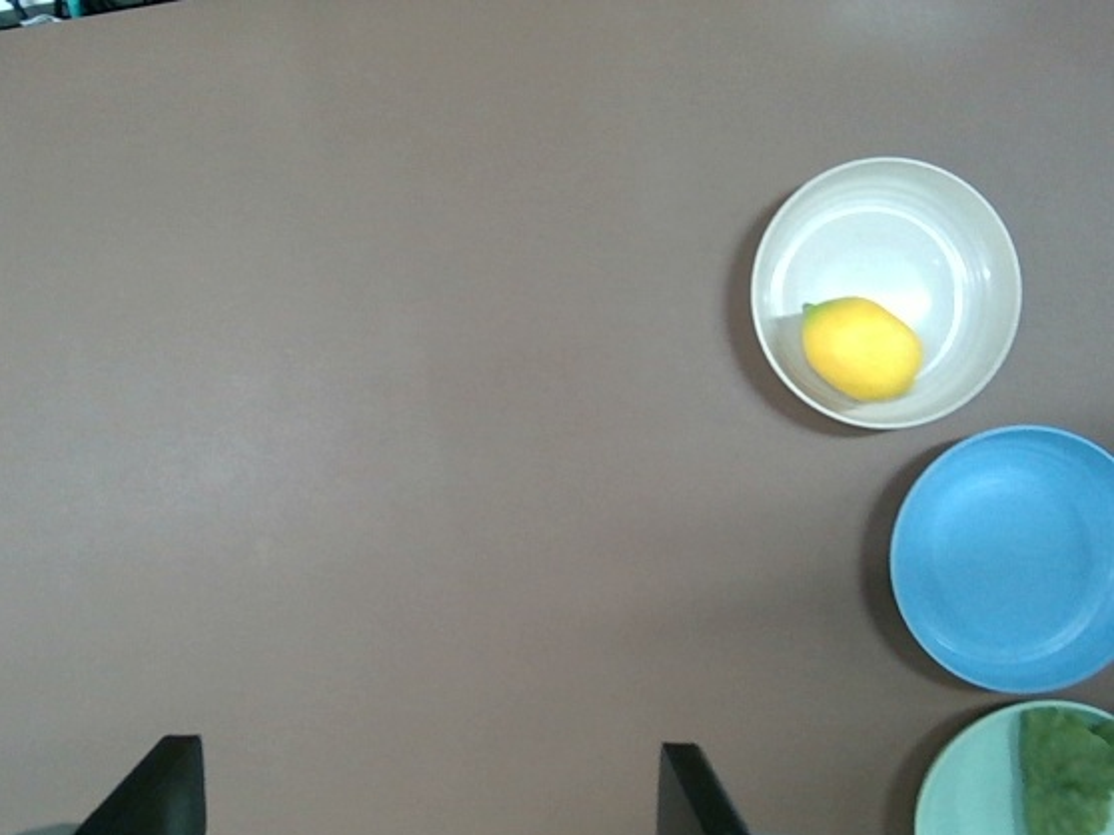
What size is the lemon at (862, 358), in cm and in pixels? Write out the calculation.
Physical size ≈ 7.1 cm
Edge pixels: (862, 298), (862, 400)
Apparent size = 400 − 298 = 102 px
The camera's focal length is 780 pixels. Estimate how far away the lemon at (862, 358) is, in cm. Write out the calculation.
Distance from the camera = focal length × physical size / apparent size = 780 × 7.1 / 102 = 54.3 cm
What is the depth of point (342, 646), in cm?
59.4
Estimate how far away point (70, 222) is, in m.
0.589
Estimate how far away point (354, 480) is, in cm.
59.2
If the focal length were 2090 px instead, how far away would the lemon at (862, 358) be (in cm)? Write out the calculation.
Distance from the camera = focal length × physical size / apparent size = 2090 × 7.1 / 102 = 145.5 cm
